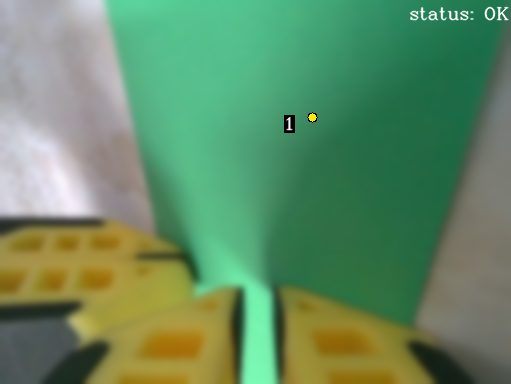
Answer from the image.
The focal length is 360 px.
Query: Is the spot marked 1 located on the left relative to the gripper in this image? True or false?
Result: false
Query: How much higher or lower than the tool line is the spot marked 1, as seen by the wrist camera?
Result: up 5.1 cm
